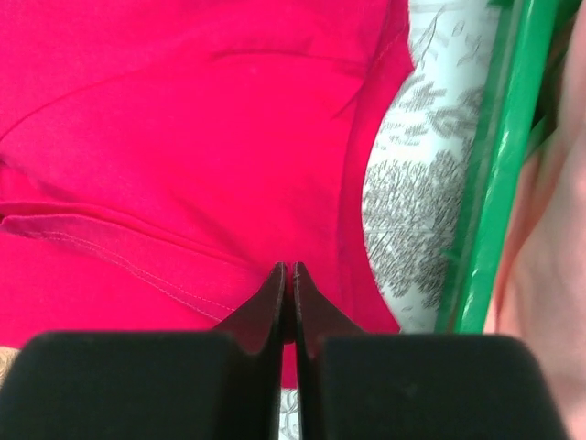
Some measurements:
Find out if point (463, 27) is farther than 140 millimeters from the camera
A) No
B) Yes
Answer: B
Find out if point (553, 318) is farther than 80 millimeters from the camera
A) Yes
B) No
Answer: A
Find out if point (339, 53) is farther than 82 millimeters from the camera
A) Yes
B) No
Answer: A
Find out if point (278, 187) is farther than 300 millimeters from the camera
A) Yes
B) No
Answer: B
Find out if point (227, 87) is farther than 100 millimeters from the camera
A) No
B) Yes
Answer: B
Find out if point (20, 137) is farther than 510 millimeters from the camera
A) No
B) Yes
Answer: A
